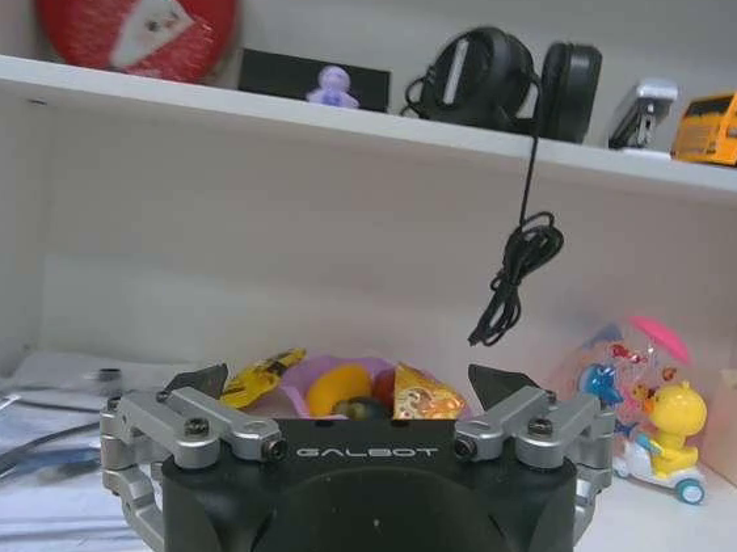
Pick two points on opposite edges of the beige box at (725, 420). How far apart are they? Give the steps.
Real size ≈ 12.6 cm
Endpoints: (725, 371), (725, 476)
Size in pixels = 476 - 371 = 105 px
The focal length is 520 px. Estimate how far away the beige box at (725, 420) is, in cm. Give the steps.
Distance = focal length * real size / size in pixels = 520 * 12.6 / 105 = 62.4 cm
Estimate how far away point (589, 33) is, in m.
0.653
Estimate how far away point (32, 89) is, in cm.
45.1
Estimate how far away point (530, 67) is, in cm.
44.2
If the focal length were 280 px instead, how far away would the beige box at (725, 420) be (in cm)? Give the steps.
Distance = focal length * real size / size in pixels = 280 * 12.6 / 105 = 33.6 cm
